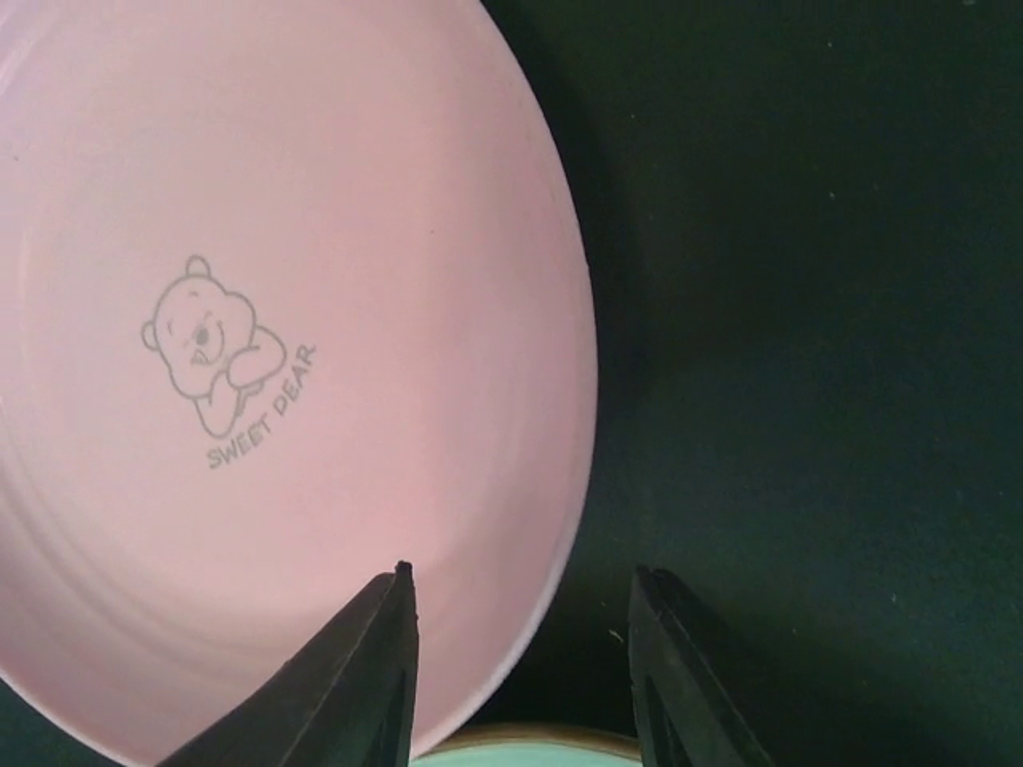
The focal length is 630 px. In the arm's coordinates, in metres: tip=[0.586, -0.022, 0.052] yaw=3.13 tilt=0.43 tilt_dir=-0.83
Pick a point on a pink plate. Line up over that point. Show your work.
Pink plate: at (299, 350)
Where the gripper would land: (547, 565)
Gap right in the image ~ -0.065 m
Gap up in the image ~ 0.034 m
Image right, in the arm's axes = (cos(yaw), sin(yaw)) = (cos(3.13), sin(3.13)) = (-1.000, 0.012)
Image up, in the arm's axes = (-sin(yaw), cos(yaw)) = (-0.012, -1.000)
Move = gap right * image right + gap up * image up = -0.065 * (-1.000, 0.012) + 0.034 * (-0.012, -1.000) = (0.065, -0.035) m
Goal = tip + move = (0.586, -0.022) + (0.065, -0.035) = (0.651, -0.057) m
Distance to move = sqrt(0.065**2 + (-0.035)**2) = 0.074 m
Lined up before the move (within 0.02 m)? 0.074 >= 0.02, so no
